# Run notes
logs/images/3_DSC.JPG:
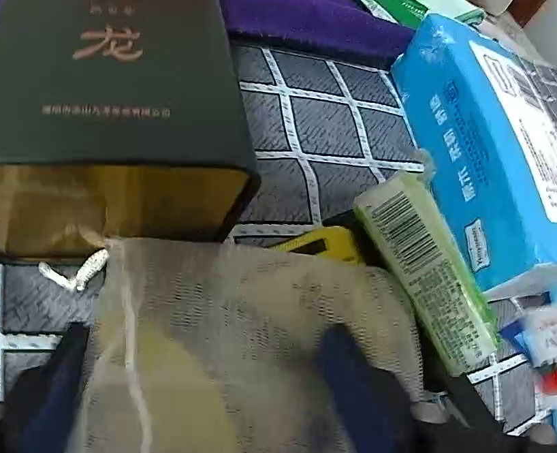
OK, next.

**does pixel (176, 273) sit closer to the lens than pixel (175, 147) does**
no

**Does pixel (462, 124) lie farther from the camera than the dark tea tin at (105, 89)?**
yes

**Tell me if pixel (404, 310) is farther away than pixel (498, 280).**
no

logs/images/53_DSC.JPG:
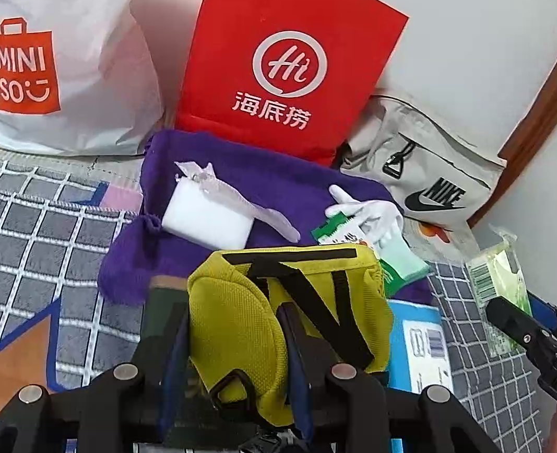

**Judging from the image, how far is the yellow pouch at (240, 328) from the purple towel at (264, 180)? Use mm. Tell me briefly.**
~335 millimeters

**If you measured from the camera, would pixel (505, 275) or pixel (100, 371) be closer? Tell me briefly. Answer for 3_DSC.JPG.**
Pixel (100, 371), by the look of it.

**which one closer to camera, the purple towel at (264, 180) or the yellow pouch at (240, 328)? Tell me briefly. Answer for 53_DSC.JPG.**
Looks like the yellow pouch.

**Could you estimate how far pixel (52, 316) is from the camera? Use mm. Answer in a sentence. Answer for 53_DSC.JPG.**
That's 209 millimeters.

